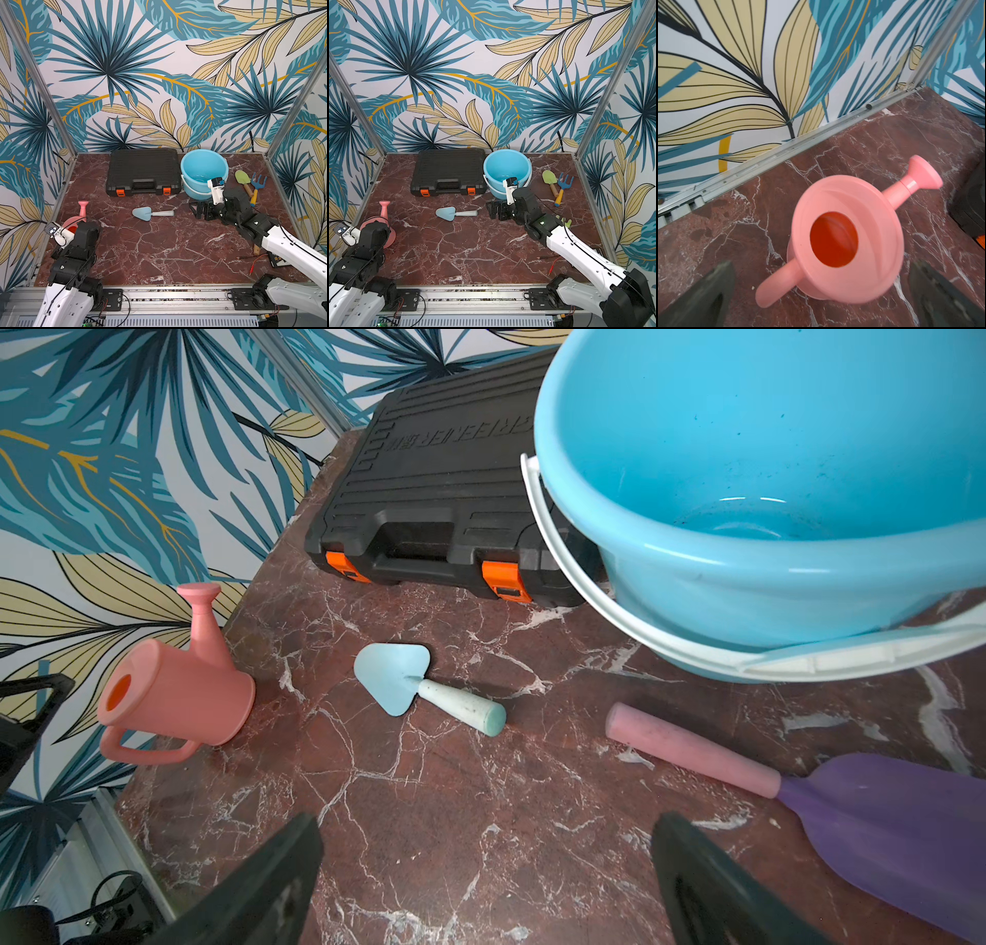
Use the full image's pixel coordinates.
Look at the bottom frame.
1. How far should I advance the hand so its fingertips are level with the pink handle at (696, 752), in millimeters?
About 110mm
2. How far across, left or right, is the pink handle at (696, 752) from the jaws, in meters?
0.138m right
